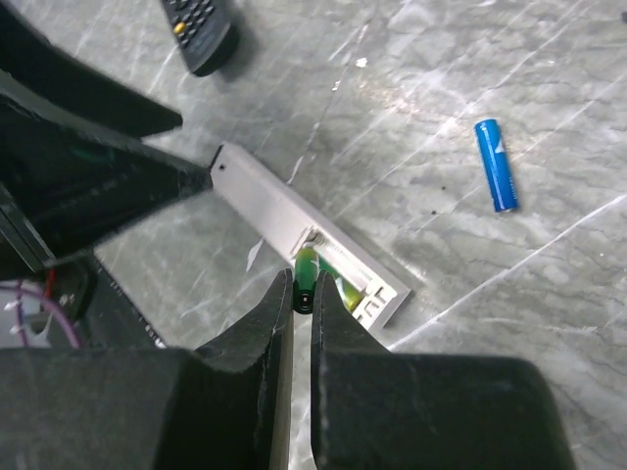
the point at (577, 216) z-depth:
16.5 cm
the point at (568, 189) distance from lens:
16.7 cm
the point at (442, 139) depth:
19.7 cm
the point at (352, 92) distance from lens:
22.6 cm
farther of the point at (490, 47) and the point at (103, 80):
the point at (103, 80)
